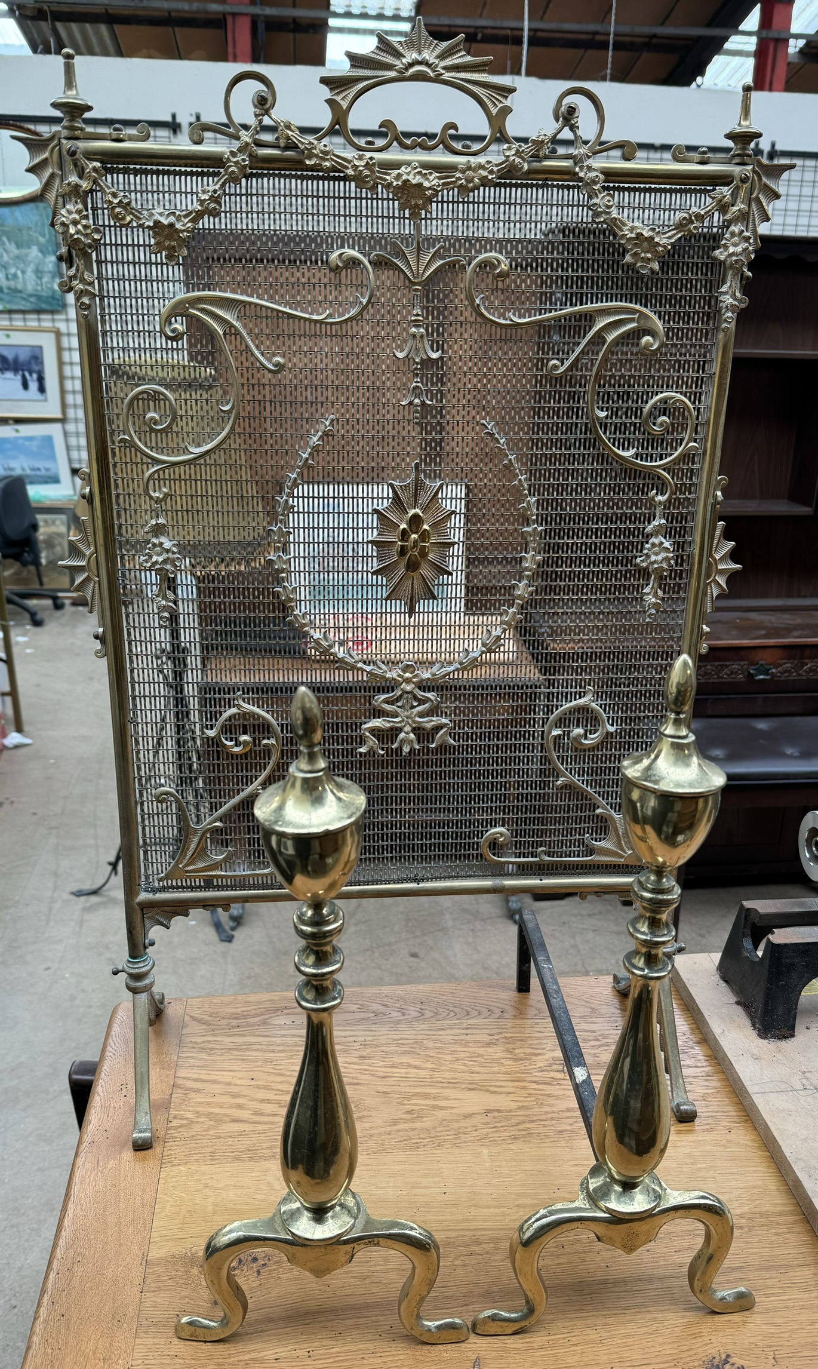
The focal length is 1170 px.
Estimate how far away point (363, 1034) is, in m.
1.001
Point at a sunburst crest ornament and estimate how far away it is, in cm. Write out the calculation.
Location: (419, 68)
Opposite edges: (322, 80), (513, 94)
Size in the image = √((513 - 322)² + (94 - 80)²) = 192 px
Real size ≈ 12.9 cm
Distance from the camera = focal length · real size / size in the image = 1170 · 12.9 / 192 = 78.6 cm
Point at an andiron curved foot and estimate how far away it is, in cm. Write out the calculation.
Location: (322, 1268)
Opposite edges: (204, 1268), (439, 1262)
Size in the image = √((439 - 204)² + (1268 - 1262)²) = 235 px
Real size ≈ 14.3 cm
Distance from the camera = focal length · real size / size in the image = 1170 · 14.3 / 235 = 71.2 cm
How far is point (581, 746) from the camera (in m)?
0.919
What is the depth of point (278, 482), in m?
0.861
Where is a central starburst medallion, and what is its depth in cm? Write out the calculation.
Location: (414, 540)
Opposite edges: (409, 616), (416, 462)
Size in the image = √((416 - 409)² + (616 - 462)²) = 154 px
Real size ≈ 11.5 cm
Distance from the camera = focal length · real size / size in the image = 1170 · 11.5 / 154 = 87.4 cm
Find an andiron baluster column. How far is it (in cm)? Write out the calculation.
Location: (637, 1061)
Opposite edges: (528, 1324), (687, 656)
Size in the image = √((687 - 528)² + (1324 - 656)²) = 687 px
Real size ≈ 40.7 cm
Distance from the camera = focal length · real size / size in the image = 1170 · 40.7 / 687 = 69.3 cm
